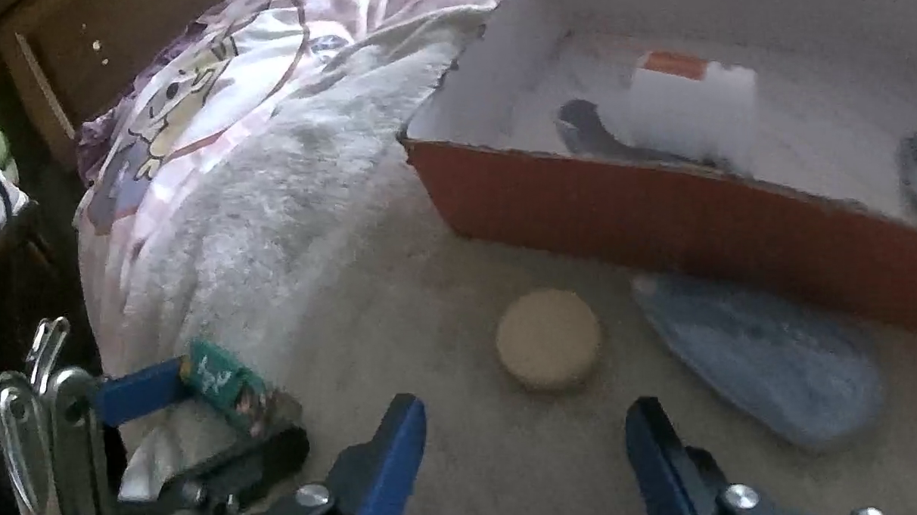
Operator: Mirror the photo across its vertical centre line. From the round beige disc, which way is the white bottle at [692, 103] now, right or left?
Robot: left
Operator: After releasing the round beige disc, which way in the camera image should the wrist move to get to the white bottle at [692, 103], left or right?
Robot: right
